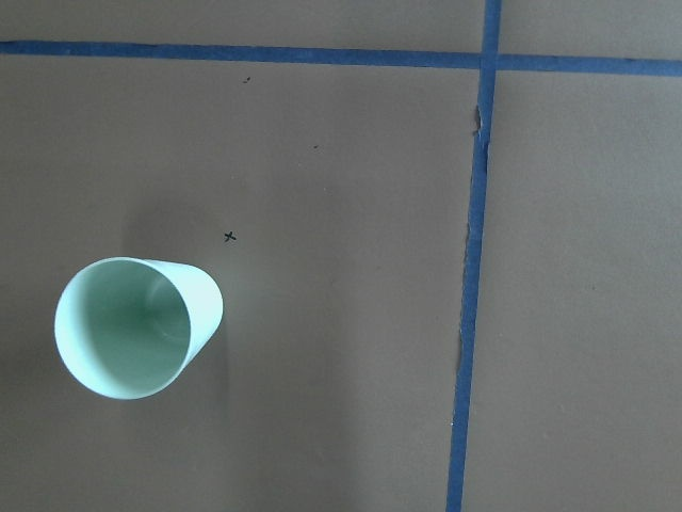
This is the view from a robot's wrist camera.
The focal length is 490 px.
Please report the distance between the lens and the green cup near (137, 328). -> 32.8 cm
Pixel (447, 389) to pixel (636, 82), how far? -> 23.2 cm
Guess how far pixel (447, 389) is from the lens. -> 33.0 cm
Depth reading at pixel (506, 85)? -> 31.8 cm
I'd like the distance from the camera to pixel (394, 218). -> 32.8 cm
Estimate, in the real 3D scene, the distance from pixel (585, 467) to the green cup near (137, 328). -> 31.1 cm
